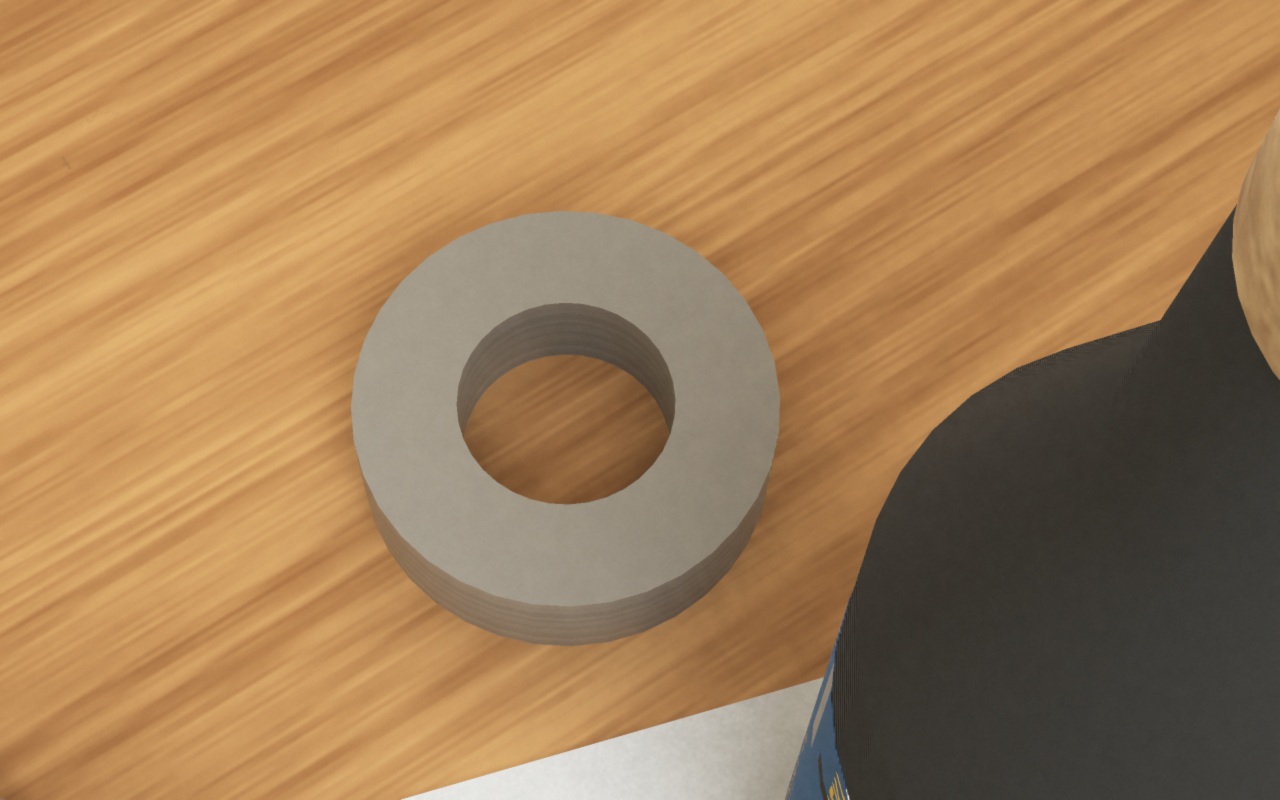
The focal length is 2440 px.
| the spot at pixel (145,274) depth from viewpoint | 384 mm |
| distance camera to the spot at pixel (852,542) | 369 mm |
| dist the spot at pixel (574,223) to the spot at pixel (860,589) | 157 mm |
